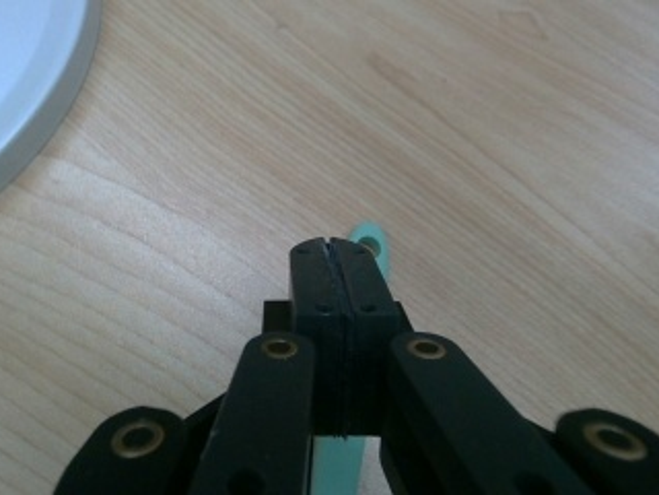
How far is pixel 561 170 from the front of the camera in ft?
0.552

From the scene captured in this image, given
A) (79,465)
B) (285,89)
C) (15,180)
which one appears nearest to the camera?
(79,465)

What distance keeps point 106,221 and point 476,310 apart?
120 millimetres

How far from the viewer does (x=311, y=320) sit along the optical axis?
7.6 cm

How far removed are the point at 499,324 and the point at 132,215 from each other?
0.395 ft

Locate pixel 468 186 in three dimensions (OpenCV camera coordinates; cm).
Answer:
(4.8, -2.1, 16.0)

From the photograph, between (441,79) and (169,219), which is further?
(441,79)

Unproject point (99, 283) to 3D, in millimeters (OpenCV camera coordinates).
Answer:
(-69, 11, 128)

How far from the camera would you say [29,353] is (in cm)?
11.9

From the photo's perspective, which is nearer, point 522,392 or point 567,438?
point 567,438

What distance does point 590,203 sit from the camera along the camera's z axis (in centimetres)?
16.6

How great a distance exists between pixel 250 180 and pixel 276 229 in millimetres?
19

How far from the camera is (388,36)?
175 mm

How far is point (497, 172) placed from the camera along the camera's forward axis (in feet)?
0.536

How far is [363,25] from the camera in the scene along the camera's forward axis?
0.175 metres

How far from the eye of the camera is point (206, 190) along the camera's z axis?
0.143m

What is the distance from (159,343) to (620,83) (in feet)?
0.649

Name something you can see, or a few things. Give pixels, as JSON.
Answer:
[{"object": "thin teal strip", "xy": [369, 242]}]
